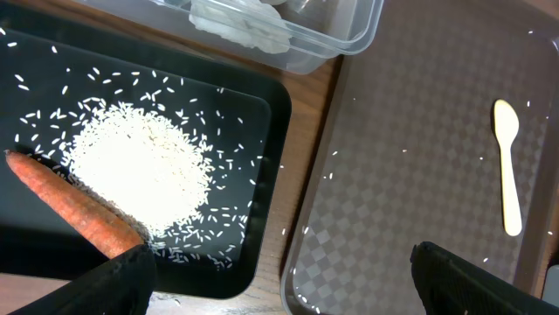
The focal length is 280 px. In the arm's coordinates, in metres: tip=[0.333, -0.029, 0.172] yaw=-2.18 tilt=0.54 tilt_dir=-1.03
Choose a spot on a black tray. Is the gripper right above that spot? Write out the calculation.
Black tray: pixel (45, 250)
Where the gripper would land: (236, 199)
Offset right in the picture: about -0.157 m
Offset up in the picture: about -0.040 m
Picture right, in the arm's axes = (cos(yaw), sin(yaw)) = (cos(-2.18), sin(-2.18)) = (-0.572, -0.820)
Picture up, in the arm's axes = (-sin(yaw), cos(yaw)) = (0.820, -0.572)
Move = offset right * picture right + offset up * picture up = -0.157 * (-0.572, -0.820) + (-0.040) * (0.820, -0.572) = (0.057, 0.152) m
Target = tip + move = (0.333, -0.029) + (0.057, 0.152) = (0.390, 0.123) m
Distance to move = sqrt(0.057^2 + 0.152^2) = 0.162 m
Lined up (within 0.02 m)? 0.162 >= 0.02, so no
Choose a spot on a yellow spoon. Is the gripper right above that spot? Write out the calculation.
Yellow spoon: pixel (505, 117)
Where the gripper would land: (236, 199)
Offset right in the picture: about 0.314 m
Offset up in the picture: about 0.090 m
Picture right, in the arm's axes = (cos(yaw), sin(yaw)) = (cos(-2.18), sin(-2.18)) = (-0.572, -0.820)
Picture up, in the arm's axes = (-sin(yaw), cos(yaw)) = (0.820, -0.572)
Move = offset right * picture right + offset up * picture up = 0.314 * (-0.572, -0.820) + 0.090 * (0.820, -0.572) = (-0.106, -0.309) m
Target = tip + move = (0.333, -0.029) + (-0.106, -0.309) = (0.227, -0.338) m
Distance to move = sqrt((-0.106)^2 + (-0.309)^2) = 0.327 m
Lined up (within 0.02 m)? 0.327 >= 0.02, so no
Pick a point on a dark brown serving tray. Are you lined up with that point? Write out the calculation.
Dark brown serving tray: pixel (460, 53)
Where the gripper would land: (236, 199)
Offset right in the picture: about 0.254 m
Offset up in the picture: about 0.162 m
Picture right, in the arm's axes = (cos(yaw), sin(yaw)) = (cos(-2.18), sin(-2.18)) = (-0.572, -0.820)
Picture up, in the arm's axes = (-sin(yaw), cos(yaw)) = (0.820, -0.572)
Move = offset right * picture right + offset up * picture up = 0.254 * (-0.572, -0.820) + 0.162 * (0.820, -0.572) = (-0.012, -0.301) m
Target = tip + move = (0.333, -0.029) + (-0.012, -0.301) = (0.321, -0.330) m
Distance to move = sqrt((-0.012)^2 + (-0.301)^2) = 0.301 m
Lined up (within 0.02 m)? 0.301 >= 0.02, so no
